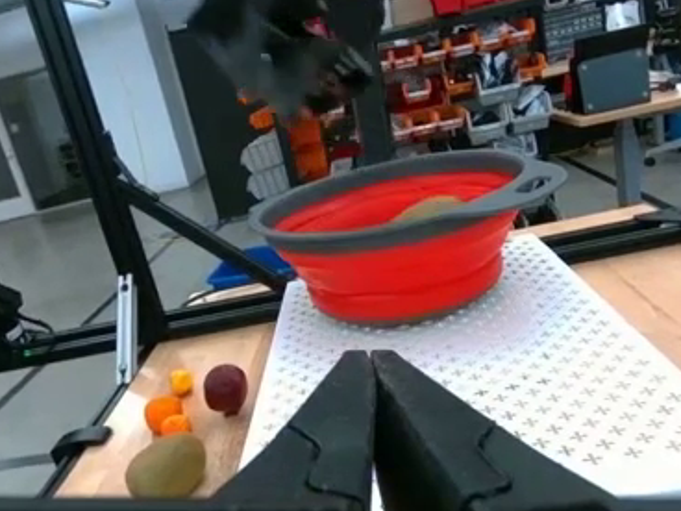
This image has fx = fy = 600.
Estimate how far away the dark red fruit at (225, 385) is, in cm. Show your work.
Real size ≈ 4.9 cm
Edges: (225, 365), (225, 413)
Apparent size = 413 − 365 = 48 px
Distance = focal length × real size ÷ apparent size = 600 × 4.9 ÷ 48 = 61.2 cm
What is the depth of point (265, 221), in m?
0.448
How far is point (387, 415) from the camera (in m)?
0.083
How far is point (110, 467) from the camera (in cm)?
57.7
